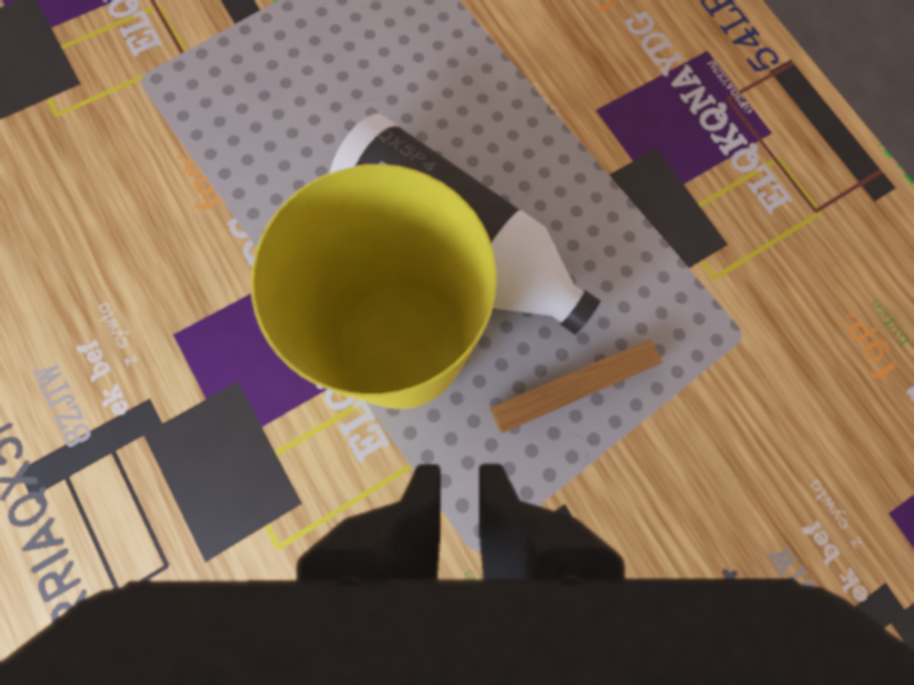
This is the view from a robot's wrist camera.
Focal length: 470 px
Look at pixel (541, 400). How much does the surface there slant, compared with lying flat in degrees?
About 0 deg.
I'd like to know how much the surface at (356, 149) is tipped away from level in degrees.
About 15 deg.
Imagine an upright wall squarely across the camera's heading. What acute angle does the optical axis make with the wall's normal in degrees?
About 78 deg.
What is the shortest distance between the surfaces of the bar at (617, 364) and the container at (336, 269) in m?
About 0.033 m.
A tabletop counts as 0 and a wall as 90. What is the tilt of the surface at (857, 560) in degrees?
About 0 deg.
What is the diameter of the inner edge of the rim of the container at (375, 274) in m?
About 0.100 m.
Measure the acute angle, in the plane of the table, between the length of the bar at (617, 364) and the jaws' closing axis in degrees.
About 23 deg.
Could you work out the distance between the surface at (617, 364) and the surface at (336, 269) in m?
About 0.207 m.
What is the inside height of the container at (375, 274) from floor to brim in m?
About 0.155 m.
